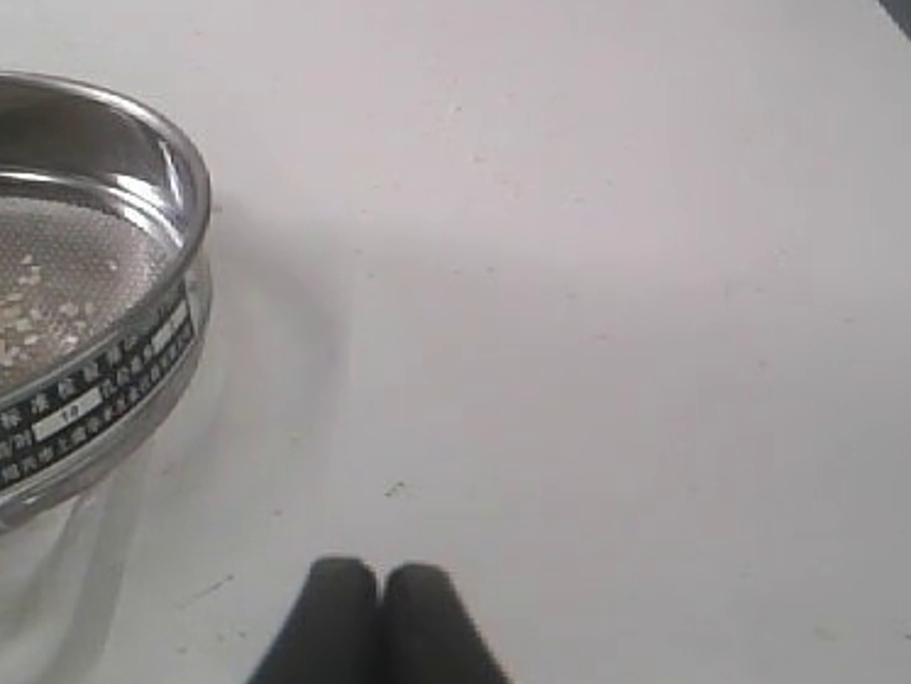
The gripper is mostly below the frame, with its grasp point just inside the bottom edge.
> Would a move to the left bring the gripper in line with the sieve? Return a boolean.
true
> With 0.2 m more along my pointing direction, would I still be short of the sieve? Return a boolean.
true
